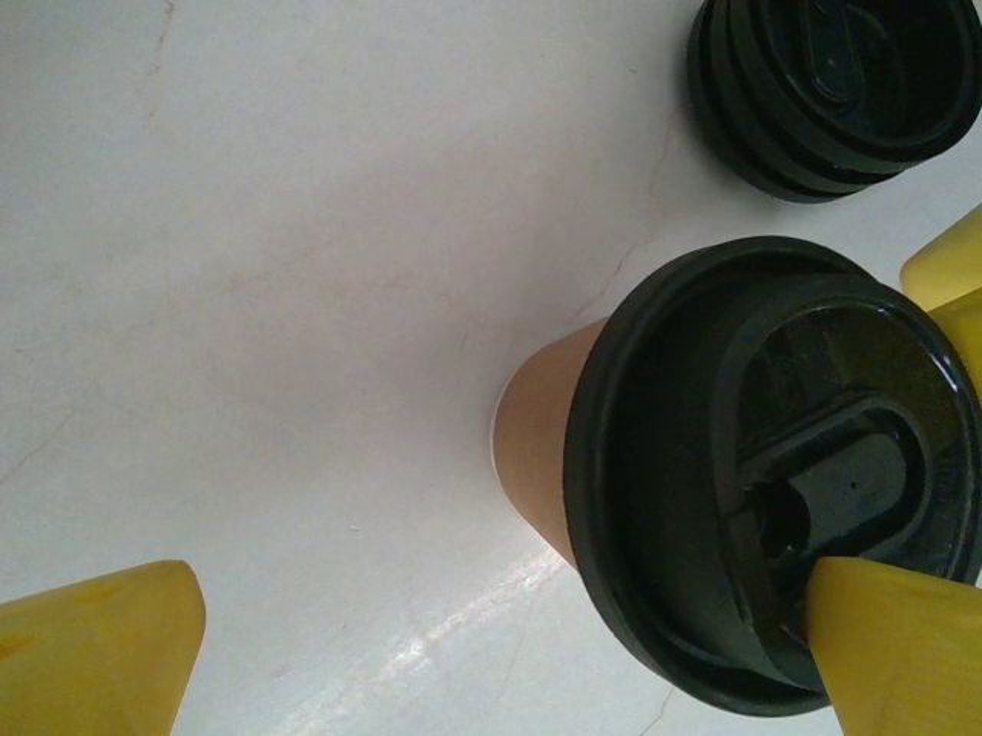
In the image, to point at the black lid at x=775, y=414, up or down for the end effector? up
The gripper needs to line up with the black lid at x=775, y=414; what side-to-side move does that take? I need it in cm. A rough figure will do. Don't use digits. right: four centimetres
